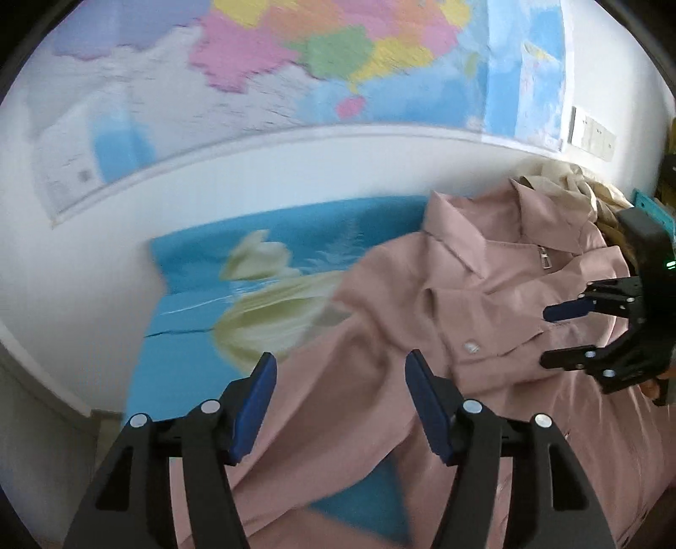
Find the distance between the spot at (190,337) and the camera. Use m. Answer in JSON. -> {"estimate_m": 0.247}
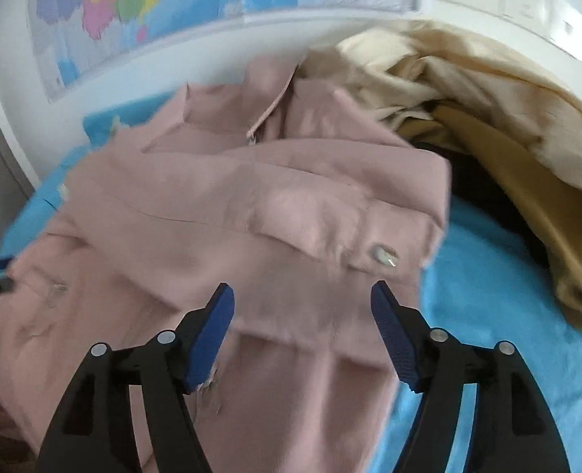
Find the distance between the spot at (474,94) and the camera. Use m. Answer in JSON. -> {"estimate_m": 0.133}
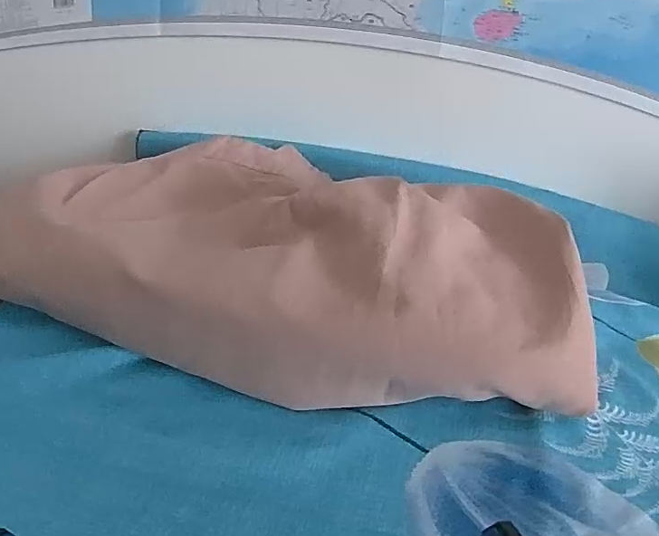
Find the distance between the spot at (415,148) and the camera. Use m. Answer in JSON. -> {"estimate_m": 0.449}
